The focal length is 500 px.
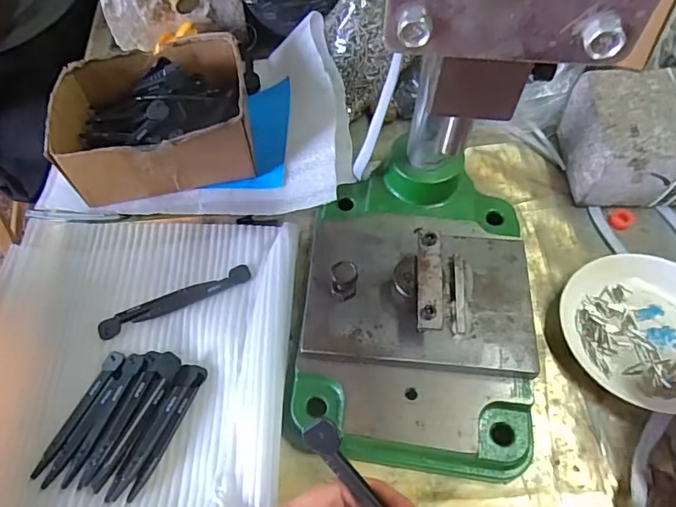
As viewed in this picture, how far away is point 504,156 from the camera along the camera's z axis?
1.543ft

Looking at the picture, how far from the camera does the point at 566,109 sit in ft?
1.545

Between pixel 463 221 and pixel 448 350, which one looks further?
pixel 463 221

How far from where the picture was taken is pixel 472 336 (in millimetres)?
332

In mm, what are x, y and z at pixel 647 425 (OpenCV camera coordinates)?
(204, 115, 349)

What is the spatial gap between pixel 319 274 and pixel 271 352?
66mm

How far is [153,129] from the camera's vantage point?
1.359ft

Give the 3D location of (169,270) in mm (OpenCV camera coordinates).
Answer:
(-142, 15, 410)

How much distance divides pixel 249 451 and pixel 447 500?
5.15 inches

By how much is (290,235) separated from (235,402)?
0.142 meters

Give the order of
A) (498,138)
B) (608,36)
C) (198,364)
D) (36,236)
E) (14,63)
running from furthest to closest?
(14,63) > (498,138) > (36,236) > (198,364) > (608,36)

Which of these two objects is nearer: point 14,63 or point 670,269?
point 670,269

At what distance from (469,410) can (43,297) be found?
32.5 centimetres

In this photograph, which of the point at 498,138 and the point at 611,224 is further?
the point at 498,138

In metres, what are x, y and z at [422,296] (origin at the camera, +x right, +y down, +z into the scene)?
(0.052, 0.028, 0.319)

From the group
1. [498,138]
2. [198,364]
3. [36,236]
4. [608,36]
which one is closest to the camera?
[608,36]

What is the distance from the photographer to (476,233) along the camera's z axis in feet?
1.254

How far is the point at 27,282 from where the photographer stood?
1.251ft

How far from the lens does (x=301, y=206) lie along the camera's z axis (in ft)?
1.378

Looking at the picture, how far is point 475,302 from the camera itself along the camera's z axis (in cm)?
34.5

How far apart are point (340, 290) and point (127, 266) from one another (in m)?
0.191

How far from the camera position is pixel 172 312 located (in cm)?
38.7

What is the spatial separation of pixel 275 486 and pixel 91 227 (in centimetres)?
27.7
